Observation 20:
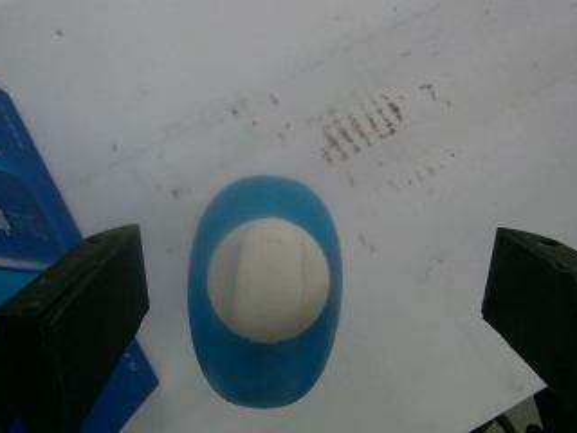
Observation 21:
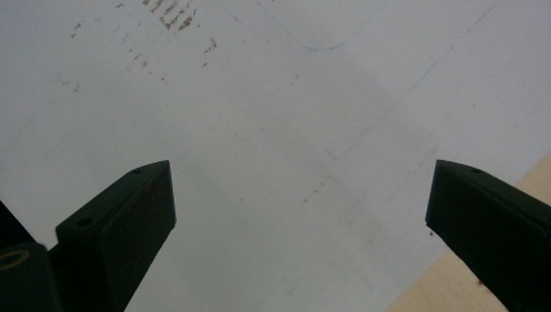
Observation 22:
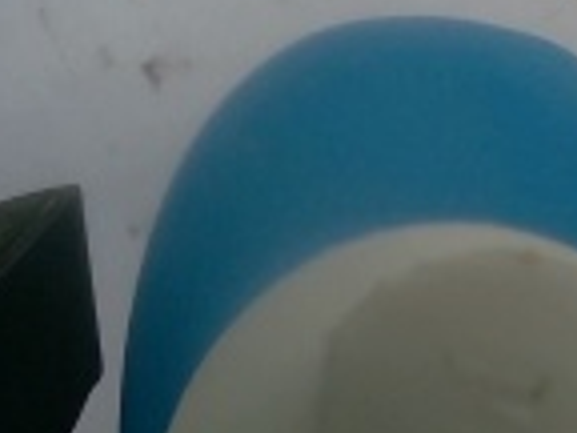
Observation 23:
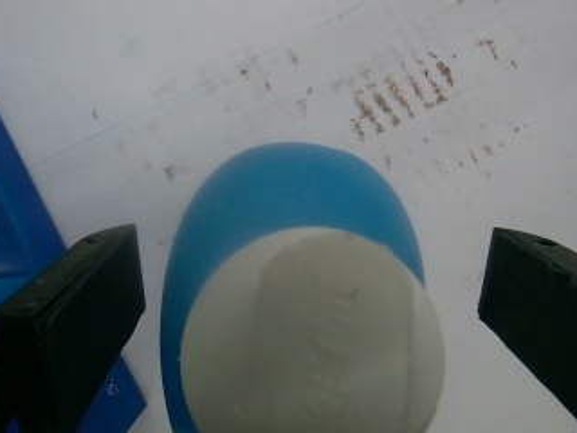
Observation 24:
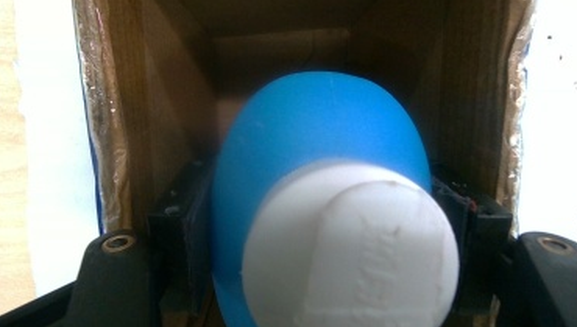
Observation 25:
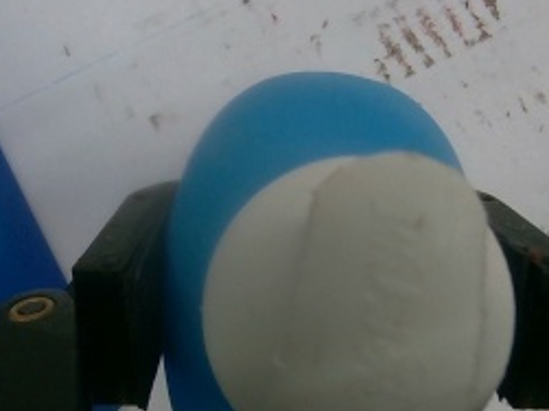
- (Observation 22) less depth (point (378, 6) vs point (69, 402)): point (69, 402)
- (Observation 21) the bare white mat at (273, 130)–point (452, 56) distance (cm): 17
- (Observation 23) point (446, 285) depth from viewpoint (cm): 24
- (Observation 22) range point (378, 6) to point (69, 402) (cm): 16
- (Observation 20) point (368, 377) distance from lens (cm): 29
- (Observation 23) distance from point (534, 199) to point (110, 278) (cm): 25
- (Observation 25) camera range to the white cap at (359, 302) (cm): 6
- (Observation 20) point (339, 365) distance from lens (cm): 29
